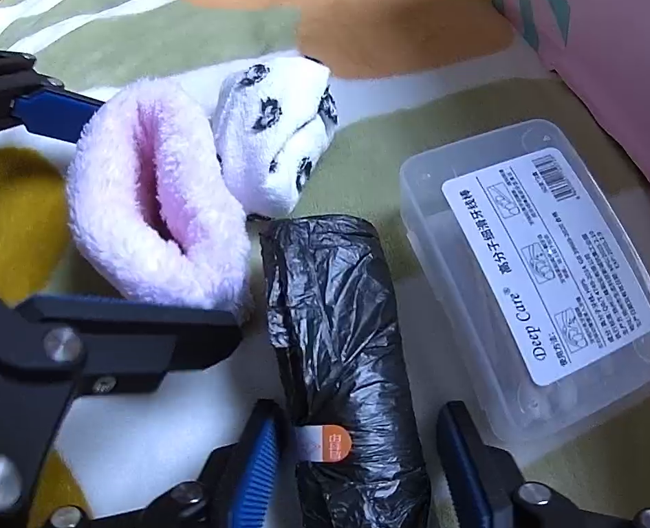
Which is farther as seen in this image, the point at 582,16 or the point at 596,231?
the point at 582,16

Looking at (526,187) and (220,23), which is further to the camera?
(220,23)

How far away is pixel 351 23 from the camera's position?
0.203 m

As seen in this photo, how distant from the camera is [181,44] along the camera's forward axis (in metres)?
0.194

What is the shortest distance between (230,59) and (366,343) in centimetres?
16.4

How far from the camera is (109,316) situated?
74 mm

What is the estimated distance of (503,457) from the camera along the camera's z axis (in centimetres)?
8.6

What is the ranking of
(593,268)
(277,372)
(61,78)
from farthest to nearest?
(61,78) > (277,372) > (593,268)

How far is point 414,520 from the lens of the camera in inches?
3.41

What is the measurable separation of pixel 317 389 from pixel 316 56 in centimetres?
16.4

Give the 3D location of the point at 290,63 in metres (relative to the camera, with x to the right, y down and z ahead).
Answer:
(-0.014, -0.076, 0.146)

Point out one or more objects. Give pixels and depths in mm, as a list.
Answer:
- white label (543,276): 98 mm
- pink sock (157,201): 113 mm

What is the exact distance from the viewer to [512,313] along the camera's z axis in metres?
0.097

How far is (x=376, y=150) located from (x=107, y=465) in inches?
5.70

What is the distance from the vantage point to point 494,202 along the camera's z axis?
0.109 meters

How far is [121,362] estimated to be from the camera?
0.074 m

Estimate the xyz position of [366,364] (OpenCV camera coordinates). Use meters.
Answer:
(0.011, 0.025, 0.104)

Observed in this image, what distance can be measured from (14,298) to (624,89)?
9.77 inches
